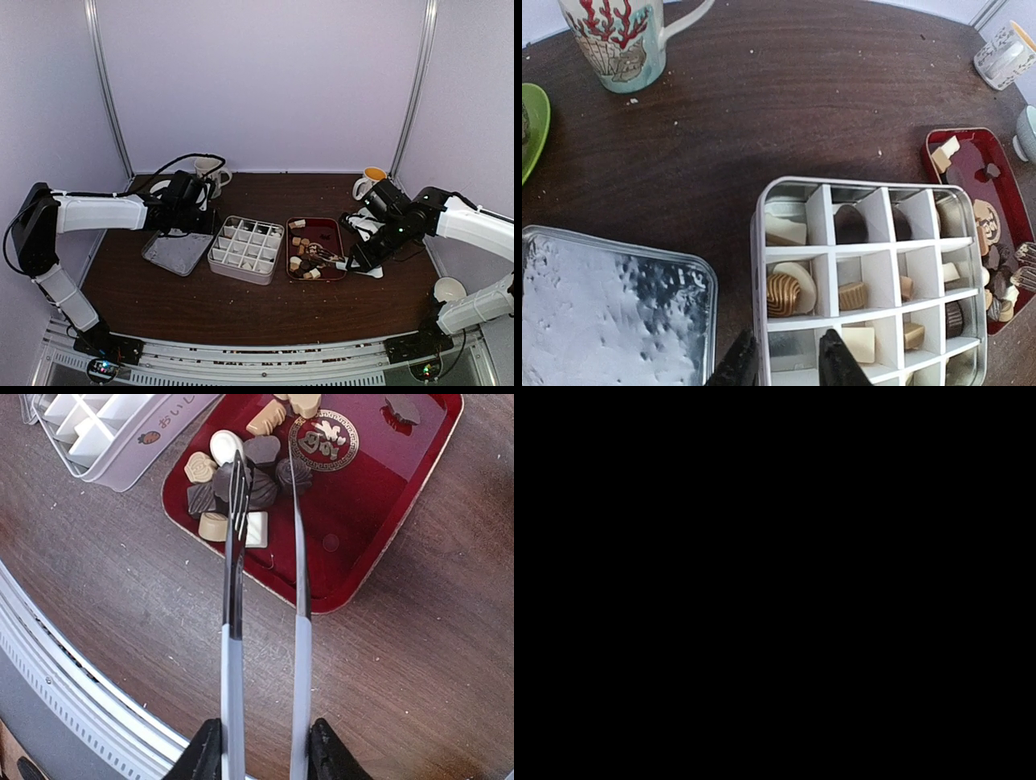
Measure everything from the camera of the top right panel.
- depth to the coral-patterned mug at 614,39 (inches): 6.2
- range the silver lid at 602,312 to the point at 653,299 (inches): 1.8
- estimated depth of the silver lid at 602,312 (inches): 6.4
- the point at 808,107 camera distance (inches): 10.2
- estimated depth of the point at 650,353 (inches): 6.4
